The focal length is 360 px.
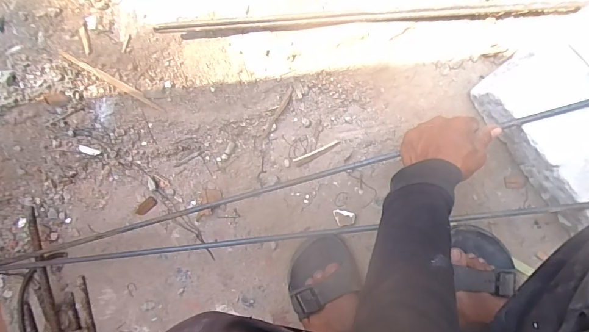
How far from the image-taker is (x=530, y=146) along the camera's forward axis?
1.546 feet

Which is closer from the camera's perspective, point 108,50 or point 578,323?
point 578,323

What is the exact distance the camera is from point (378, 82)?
0.555 metres

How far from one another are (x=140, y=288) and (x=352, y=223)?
0.367 meters

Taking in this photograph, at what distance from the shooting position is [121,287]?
1.927 feet

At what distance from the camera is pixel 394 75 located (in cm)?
55.3

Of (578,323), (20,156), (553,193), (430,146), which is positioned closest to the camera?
(578,323)

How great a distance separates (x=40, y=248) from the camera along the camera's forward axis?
0.554m

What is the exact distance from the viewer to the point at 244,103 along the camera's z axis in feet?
1.851

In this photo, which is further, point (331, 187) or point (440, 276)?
point (331, 187)

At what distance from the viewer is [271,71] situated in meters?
0.542

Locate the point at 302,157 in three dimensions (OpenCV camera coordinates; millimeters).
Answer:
(12, -14, 568)

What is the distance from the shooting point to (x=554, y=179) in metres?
0.472

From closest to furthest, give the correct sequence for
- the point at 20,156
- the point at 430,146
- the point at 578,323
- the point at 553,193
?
the point at 578,323
the point at 430,146
the point at 553,193
the point at 20,156

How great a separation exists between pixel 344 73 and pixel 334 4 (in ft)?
0.322

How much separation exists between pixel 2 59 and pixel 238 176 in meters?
0.400

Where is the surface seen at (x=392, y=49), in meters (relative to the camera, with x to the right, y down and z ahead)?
(0.147, -0.173, 0.533)

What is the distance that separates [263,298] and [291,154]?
238mm

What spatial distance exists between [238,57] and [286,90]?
0.087m

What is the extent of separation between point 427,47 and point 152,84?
0.423 meters

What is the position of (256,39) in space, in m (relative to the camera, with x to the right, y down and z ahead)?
(-0.056, -0.184, 0.523)

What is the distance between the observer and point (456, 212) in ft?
1.806
